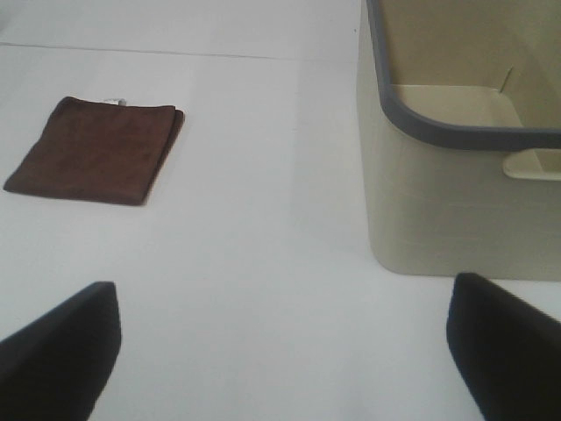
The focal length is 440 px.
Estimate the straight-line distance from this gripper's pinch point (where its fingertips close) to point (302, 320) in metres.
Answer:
0.314

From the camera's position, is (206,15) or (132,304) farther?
(206,15)

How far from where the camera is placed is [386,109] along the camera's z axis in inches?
12.28

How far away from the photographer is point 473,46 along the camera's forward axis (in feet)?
1.985

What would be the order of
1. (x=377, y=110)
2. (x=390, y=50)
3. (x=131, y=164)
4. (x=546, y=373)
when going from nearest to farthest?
(x=546, y=373), (x=377, y=110), (x=131, y=164), (x=390, y=50)

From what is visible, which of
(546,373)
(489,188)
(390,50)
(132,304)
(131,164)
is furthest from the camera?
(390,50)

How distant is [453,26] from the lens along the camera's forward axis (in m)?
0.585

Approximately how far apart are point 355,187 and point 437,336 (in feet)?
0.632

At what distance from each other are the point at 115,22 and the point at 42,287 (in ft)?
1.676

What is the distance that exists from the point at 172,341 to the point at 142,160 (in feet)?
0.785

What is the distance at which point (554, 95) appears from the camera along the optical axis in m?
0.515

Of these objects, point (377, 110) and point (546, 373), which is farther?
point (377, 110)

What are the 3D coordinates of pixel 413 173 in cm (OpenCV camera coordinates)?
(9.9, -1.7, 33.0)

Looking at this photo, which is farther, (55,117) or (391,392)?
(55,117)

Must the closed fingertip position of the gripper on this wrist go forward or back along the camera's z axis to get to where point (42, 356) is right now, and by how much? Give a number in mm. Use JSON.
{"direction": "back", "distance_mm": 36}

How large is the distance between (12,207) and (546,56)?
0.656 metres

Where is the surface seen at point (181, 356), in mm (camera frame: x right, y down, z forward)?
(-90, 146, 400)

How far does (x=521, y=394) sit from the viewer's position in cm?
8.9

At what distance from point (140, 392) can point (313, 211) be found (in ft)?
0.824

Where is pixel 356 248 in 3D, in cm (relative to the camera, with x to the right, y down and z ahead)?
(8.2, 5.7, 47.3)

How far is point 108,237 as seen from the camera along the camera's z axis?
1.585 ft

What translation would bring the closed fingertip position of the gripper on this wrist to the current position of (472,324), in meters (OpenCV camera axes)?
(0.046, 0.000, -0.013)

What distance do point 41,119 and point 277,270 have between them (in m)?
0.398

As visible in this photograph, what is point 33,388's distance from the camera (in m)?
0.081

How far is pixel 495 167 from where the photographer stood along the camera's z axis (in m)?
0.305

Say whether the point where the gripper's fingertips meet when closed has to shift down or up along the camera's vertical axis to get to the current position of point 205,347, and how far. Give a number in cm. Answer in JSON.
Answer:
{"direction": "down", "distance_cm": 10.9}

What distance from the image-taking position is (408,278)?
1.470ft
